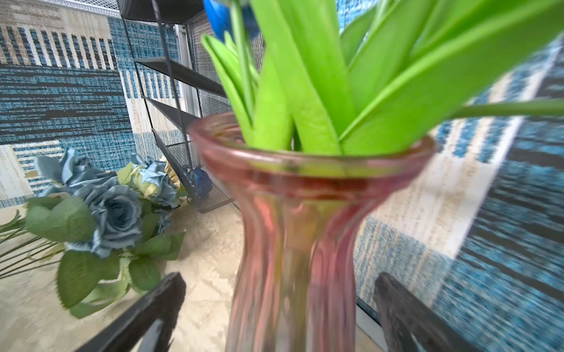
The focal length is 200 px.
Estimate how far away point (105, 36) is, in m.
0.449
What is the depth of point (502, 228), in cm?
14.9
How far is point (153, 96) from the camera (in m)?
0.539
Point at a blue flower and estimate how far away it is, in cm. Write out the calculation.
Location: (110, 199)
Edge pixels: (90, 184), (102, 257)
Span in pixels = √((102 − 90)² + (257 − 184)²) = 74 px
Actual span ≈ 7.7 cm
Depth = focal length × actual span ÷ span in pixels = 200 × 7.7 ÷ 74 = 20.8 cm
